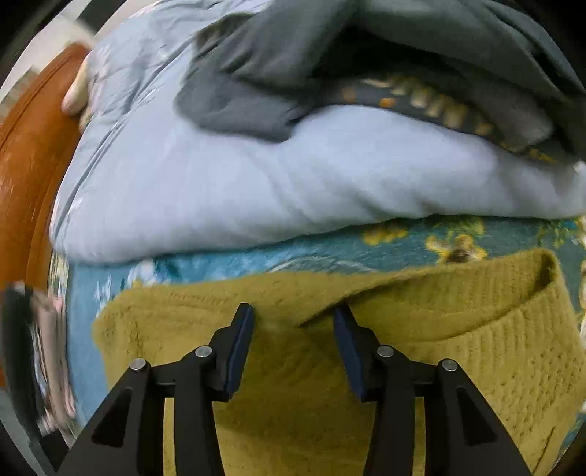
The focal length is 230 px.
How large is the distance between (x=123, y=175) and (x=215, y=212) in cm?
19.4

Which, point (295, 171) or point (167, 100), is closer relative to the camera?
point (295, 171)

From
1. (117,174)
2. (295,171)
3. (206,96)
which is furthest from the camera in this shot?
(117,174)

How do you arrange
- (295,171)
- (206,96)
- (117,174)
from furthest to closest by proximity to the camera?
(117,174) → (206,96) → (295,171)

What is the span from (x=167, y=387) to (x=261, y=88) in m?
0.18

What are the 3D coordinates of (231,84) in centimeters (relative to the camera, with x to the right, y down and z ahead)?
(-4.9, -13.5, 13.9)

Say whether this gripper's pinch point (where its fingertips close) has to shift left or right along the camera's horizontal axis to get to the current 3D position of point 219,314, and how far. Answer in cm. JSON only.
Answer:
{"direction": "left", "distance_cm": 4.3}

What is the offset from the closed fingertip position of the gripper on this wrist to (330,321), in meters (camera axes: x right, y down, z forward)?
(0.019, -0.001, -0.021)

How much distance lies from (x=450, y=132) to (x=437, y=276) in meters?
0.08

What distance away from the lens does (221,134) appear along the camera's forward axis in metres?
0.15

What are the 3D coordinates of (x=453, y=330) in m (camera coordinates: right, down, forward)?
(0.083, 0.041, 0.086)

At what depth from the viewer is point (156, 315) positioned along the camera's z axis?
0.14 meters

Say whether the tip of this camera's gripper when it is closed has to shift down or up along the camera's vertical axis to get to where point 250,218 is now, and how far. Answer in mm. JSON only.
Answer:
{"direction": "up", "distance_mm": 57}

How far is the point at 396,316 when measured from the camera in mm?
98

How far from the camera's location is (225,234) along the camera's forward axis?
152 millimetres

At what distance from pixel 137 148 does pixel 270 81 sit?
0.731 feet

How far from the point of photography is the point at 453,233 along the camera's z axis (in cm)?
11.1

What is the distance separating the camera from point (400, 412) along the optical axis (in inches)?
1.81

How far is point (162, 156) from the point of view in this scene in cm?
18.3

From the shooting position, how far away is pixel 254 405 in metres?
0.10

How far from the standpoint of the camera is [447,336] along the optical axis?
8.7cm

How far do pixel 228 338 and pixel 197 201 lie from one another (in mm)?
103

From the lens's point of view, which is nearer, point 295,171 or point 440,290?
point 440,290

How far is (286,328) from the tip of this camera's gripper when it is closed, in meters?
0.02

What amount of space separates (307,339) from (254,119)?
0.14m

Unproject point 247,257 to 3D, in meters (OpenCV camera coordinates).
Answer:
(-0.032, 0.005, 0.160)
